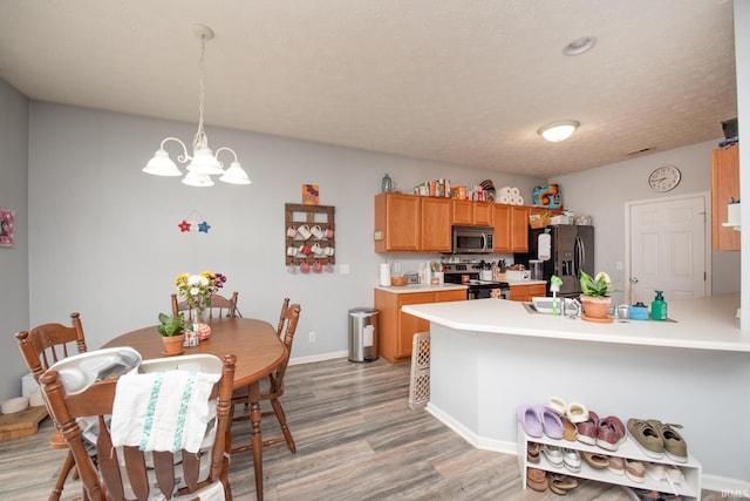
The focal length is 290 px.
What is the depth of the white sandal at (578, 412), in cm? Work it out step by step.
Edges: (565, 412), (588, 412)
Real span ~ 13.6 cm
Span in pixels = 588 - 565 = 23 px
Depth = focal length * real span / span in pixels = 290 * 13.6 / 23 = 171.5 cm
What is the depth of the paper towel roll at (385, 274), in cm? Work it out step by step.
Edges: (385, 262), (385, 286)
Real span ~ 32.3 cm
Span in pixels = 286 - 262 = 24 px
Depth = focal length * real span / span in pixels = 290 * 32.3 / 24 = 390.3 cm
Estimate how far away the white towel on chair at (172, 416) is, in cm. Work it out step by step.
Edges: (112, 411), (209, 411)
Real span ~ 28.9 cm
Span in pixels = 209 - 112 = 97 px
Depth = focal length * real span / span in pixels = 290 * 28.9 / 97 = 86.4 cm
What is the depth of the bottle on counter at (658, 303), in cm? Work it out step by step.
Edges: (659, 290), (658, 320)
Real span ~ 18.9 cm
Span in pixels = sqrt((659 - 658)**2 + (320 - 290)**2) = 30 px
Depth = focal length * real span / span in pixels = 290 * 18.9 / 30 = 182.7 cm
